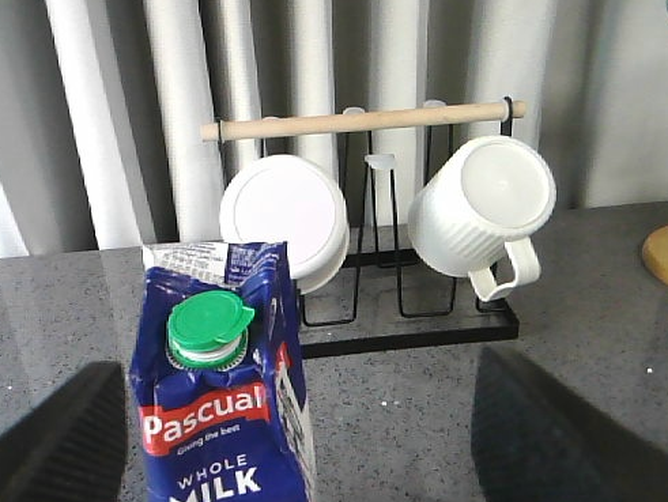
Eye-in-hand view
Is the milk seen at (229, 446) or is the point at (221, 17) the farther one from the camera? The point at (221, 17)
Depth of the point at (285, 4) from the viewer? 22.7 in
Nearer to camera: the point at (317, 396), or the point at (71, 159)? The point at (317, 396)
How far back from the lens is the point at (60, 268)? 25.9 in
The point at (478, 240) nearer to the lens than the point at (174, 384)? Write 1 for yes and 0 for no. 0
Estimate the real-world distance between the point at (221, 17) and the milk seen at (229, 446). 16.0 in
